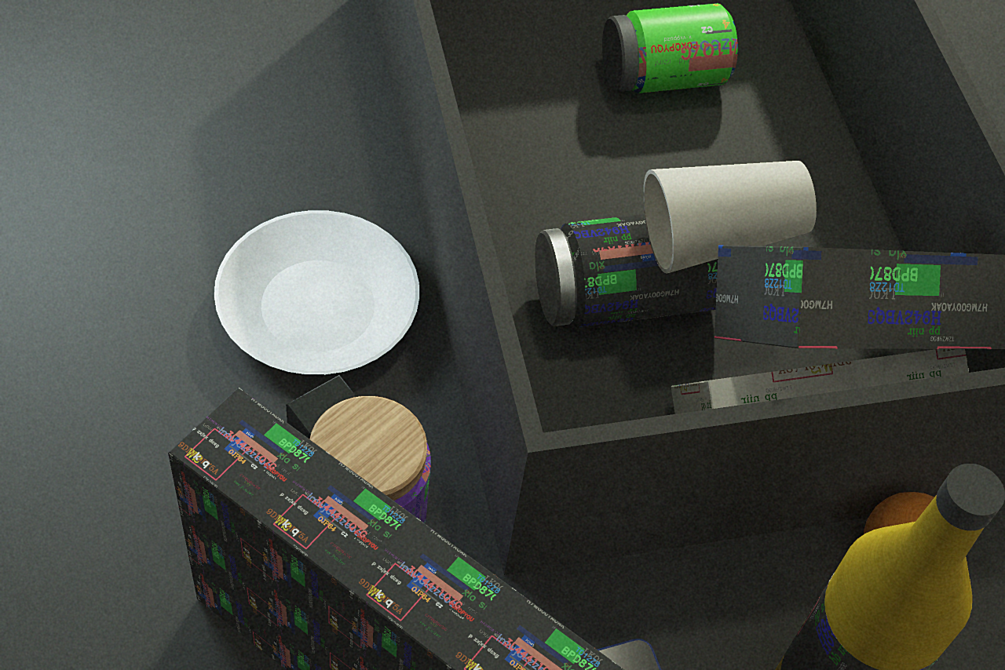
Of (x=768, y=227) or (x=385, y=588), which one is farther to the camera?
(x=768, y=227)

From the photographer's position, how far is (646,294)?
3.663 ft

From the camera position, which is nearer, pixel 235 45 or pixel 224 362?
pixel 224 362

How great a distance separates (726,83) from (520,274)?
0.291 metres

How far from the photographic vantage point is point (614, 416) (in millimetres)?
1119

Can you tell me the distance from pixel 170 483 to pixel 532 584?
0.266 m

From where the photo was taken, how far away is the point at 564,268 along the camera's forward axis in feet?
3.616

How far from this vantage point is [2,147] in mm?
1220

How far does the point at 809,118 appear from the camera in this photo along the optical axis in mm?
1313

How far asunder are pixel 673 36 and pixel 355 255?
1.092ft

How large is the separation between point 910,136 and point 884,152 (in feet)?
0.163

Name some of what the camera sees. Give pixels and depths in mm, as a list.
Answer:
- jar (670, 49): 1261 mm
- cup (725, 209): 1051 mm

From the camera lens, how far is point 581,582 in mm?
1042

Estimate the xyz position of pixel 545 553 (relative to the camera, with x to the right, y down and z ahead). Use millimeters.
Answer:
(29, 150, 1026)

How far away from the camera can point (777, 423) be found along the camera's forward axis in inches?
36.94

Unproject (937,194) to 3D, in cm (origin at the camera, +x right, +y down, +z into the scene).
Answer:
(34.0, -11.0, 116.6)

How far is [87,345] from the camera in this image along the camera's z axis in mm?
1119

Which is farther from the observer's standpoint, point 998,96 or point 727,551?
point 998,96
